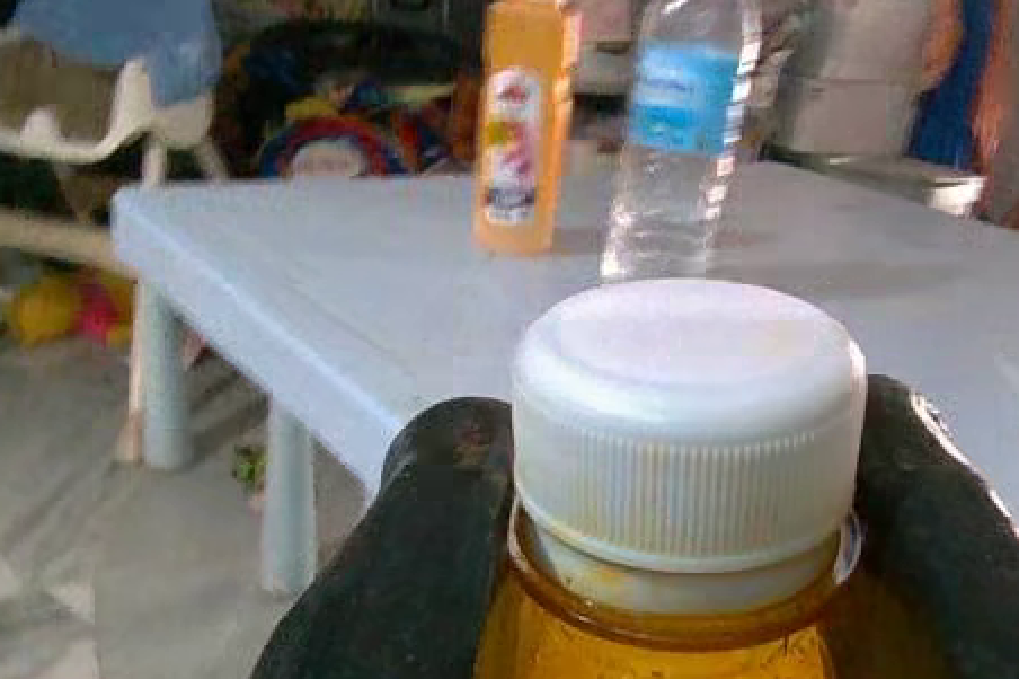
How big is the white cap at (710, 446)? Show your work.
Physical span ≈ 2.5 cm
Edges: (517, 446), (857, 446)
Apparent span = 857 − 517 = 340 px
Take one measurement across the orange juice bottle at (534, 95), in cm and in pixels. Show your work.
Physical span ≈ 5.5 cm
Edges: (483, 93), (570, 98)
Apparent span = √((570 − 483)² + (98 − 93)²) = 87 px
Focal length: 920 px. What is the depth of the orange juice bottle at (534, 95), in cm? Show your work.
Distance from the camera = focal length × physical span / apparent span = 920 × 5.5 / 87 = 58.2 cm
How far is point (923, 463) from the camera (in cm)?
7.7
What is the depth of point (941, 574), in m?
0.067
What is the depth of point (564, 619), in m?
0.069
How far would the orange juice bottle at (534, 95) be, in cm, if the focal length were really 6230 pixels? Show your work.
Distance from the camera = focal length × physical span / apparent span = 6230 × 5.5 / 87 = 393.9 cm
